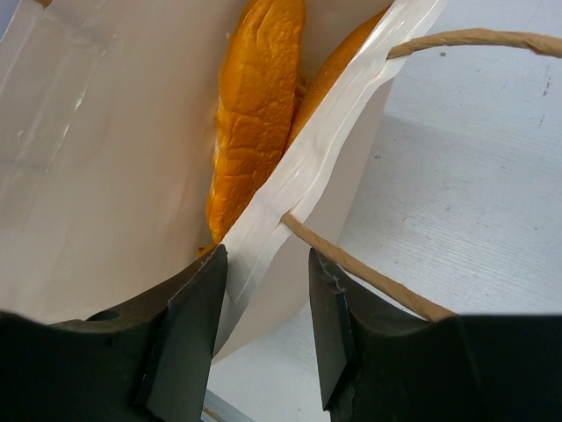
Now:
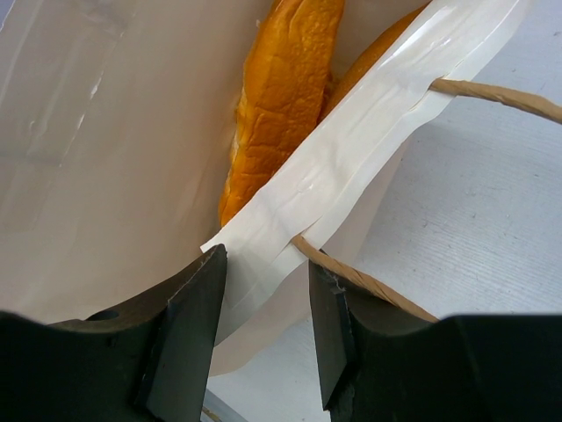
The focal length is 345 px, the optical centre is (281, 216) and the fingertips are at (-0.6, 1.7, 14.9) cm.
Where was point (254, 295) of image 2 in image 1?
[247, 290]
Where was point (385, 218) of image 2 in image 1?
[366, 214]
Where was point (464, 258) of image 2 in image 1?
[441, 248]
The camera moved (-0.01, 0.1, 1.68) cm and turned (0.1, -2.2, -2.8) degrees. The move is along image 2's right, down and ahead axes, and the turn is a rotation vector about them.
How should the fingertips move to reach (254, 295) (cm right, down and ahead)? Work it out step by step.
Same point in image 1: (247, 290)
Lens distortion: small
Corrected for the turn = (247, 290) rotated by (-0.1, 2.2, 2.8) degrees = (257, 289)
Parallax in y = 289 − 295 = -6 px, too small to triangulate
Depth by eye ≈ 14.0 cm
Right of the camera = (x − centre x) × depth ÷ focal length = (254 − 281) × 14.0 ÷ 345 = -1.1 cm
Down from the camera = (y − centre y) × depth ÷ focal length = (295 − 216) × 14.0 ÷ 345 = 3.2 cm
From the fingertips = (right, down, depth) − fingertips = (-1.1, 3.2, 14.0) − (-0.6, 1.7, 14.9) = (-0.5, 1.5, -0.9) cm
Between the fingers? yes
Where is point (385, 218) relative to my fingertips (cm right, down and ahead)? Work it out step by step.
Same point in image 1: (366, 214)
Lens distortion: small
Corrected for the turn = (366, 214) rotated by (-0.1, 2.2, 2.8) degrees = (380, 219)
Parallax in x = 380 − 385 = -5 px, too small to triangulate
Depth by eye ≈ 37.3 cm
Right of the camera = (x − centre x) × depth ÷ focal length = (385 − 281) × 37.3 ÷ 345 = 11.2 cm
Down from the camera = (y − centre y) × depth ÷ focal length = (218 − 216) × 37.3 ÷ 345 = 0.2 cm
From the fingertips = (right, down, depth) − fingertips = (11.2, 0.2, 37.3) − (-0.6, 1.7, 14.9) = (11.8, -1.5, 22.4) cm
Between the fingers? no
